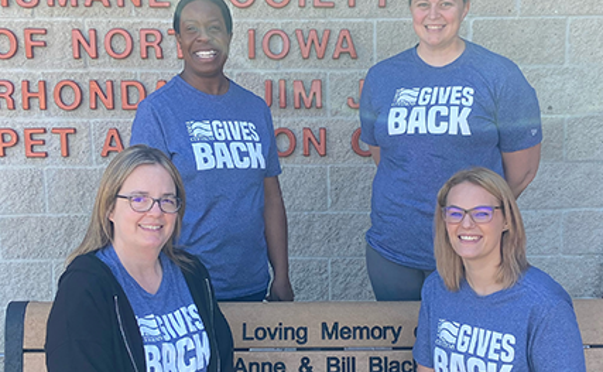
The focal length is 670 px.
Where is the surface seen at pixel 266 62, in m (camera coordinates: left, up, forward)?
(0.18, 0.63, 3.44)

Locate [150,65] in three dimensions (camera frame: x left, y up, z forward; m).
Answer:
(0.76, 0.61, 3.45)

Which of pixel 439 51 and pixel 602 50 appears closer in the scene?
pixel 439 51

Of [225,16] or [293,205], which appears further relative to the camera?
[293,205]

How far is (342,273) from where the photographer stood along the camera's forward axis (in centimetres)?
357

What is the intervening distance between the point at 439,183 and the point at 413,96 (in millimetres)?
315

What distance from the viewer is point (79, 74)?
136 inches

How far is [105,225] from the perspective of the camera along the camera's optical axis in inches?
71.7

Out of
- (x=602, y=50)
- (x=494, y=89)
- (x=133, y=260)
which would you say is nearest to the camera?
(x=133, y=260)

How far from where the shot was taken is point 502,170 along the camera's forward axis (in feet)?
7.82

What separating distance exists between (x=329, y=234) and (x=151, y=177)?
185 cm

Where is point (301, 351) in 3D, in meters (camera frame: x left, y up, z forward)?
(0.00, -0.59, 2.39)

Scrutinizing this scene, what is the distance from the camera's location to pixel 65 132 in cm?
347

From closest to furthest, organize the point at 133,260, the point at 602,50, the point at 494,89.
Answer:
the point at 133,260 < the point at 494,89 < the point at 602,50

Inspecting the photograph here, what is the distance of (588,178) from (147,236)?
2521 mm

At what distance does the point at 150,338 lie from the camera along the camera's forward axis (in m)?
1.74

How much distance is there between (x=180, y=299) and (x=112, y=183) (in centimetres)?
37

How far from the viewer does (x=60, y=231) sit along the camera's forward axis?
3.58 metres

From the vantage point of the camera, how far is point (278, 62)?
343 centimetres

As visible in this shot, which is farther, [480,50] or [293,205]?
[293,205]

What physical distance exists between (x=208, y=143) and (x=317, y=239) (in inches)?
54.9

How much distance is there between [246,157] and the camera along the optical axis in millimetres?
2339

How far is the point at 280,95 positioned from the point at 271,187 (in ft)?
3.16
